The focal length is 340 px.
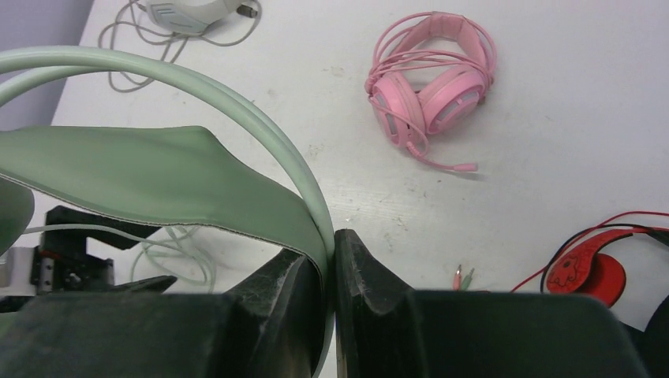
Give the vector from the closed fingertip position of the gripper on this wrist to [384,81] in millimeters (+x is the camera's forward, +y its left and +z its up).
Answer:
(307, -73, 161)

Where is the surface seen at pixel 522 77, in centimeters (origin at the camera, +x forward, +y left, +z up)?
(50.7, -28.5, 16.6)

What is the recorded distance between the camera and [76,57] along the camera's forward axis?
0.402ft

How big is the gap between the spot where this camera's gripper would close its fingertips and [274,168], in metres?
0.438

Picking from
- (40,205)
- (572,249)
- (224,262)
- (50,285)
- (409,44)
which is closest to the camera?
(50,285)

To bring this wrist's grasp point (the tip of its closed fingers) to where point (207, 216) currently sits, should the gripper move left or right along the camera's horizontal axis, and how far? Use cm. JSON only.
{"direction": "left", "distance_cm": 3.3}

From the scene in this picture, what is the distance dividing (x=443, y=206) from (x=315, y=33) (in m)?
0.372

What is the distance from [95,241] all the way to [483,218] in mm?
676

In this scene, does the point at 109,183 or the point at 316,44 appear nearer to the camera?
the point at 109,183

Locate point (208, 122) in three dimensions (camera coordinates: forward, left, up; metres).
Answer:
(0.622, 0.224, 0.120)

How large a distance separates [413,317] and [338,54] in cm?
60.4

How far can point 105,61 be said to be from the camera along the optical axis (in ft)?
0.409

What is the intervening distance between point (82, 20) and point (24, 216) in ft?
2.756

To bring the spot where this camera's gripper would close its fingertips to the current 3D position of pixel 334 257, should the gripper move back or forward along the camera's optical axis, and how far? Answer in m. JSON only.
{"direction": "back", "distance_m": 0.033}

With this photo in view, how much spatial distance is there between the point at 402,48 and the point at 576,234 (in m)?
0.355

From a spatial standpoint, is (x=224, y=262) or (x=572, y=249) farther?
(x=224, y=262)

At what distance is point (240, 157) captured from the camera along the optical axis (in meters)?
0.594

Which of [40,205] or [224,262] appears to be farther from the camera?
[40,205]

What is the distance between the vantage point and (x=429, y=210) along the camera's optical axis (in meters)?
0.504

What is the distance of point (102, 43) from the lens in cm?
72.1

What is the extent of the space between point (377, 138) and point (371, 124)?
0.085 feet

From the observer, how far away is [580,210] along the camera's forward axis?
45.7 cm

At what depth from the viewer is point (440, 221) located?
0.498 metres

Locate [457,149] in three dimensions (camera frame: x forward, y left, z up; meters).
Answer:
(0.511, -0.188, 0.059)

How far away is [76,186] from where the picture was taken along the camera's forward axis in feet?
0.324

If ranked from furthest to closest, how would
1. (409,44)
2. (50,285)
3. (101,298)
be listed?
(409,44) → (50,285) → (101,298)

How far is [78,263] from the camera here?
39.4cm
